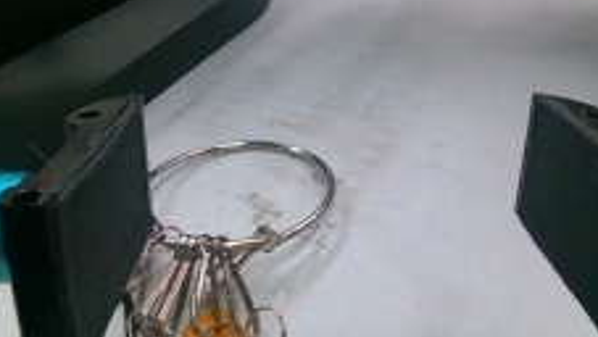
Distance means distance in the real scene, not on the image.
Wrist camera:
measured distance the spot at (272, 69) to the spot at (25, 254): 283 mm
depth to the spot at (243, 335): 203 mm
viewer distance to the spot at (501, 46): 340 mm
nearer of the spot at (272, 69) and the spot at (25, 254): The spot at (25, 254)
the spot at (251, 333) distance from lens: 207 mm
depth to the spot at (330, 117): 302 mm
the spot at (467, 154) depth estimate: 270 mm
